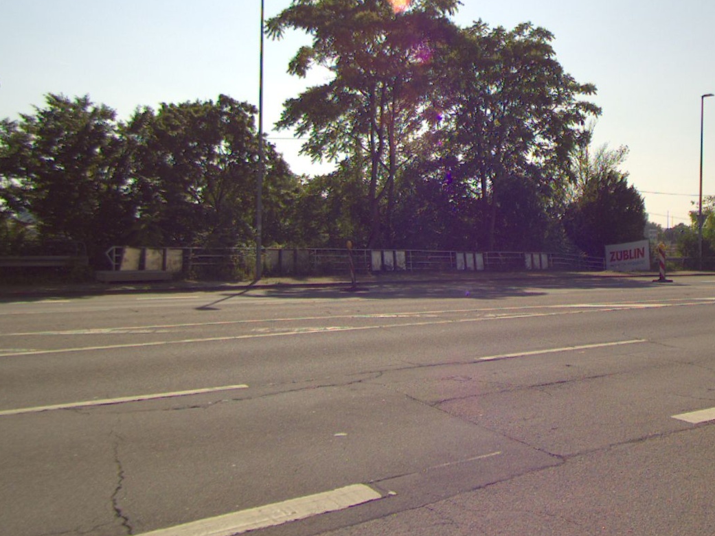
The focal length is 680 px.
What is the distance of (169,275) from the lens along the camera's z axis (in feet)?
77.1

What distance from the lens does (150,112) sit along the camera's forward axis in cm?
2614

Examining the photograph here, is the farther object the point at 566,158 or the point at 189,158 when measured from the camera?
the point at 566,158

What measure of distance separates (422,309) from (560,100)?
26.3m

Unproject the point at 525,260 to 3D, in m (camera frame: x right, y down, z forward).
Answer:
(8.89, -0.37, 34.95)

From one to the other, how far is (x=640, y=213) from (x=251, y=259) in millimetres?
30014

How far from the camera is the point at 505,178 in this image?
106 ft

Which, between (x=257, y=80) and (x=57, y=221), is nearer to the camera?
(x=257, y=80)

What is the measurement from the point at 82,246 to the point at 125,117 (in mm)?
5204

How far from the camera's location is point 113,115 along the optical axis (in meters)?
23.7

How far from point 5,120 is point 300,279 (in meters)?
10.7

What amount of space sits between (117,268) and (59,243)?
2524 mm

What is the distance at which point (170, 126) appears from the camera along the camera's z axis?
2773 cm

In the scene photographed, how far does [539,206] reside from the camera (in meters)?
36.8

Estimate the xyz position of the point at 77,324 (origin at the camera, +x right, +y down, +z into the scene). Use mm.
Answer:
(-4042, 775, 10746)

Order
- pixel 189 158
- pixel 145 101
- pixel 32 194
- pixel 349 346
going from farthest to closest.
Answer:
pixel 189 158 → pixel 145 101 → pixel 32 194 → pixel 349 346

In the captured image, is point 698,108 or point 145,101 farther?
point 698,108

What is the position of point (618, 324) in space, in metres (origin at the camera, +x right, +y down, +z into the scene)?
(4.21, 0.89, 10.49)

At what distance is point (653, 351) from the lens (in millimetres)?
8175

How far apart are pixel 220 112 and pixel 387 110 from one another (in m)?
11.0

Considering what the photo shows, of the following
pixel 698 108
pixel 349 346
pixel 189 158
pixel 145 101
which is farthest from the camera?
pixel 698 108

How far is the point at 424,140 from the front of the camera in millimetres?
38798

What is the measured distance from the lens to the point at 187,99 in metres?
29.4
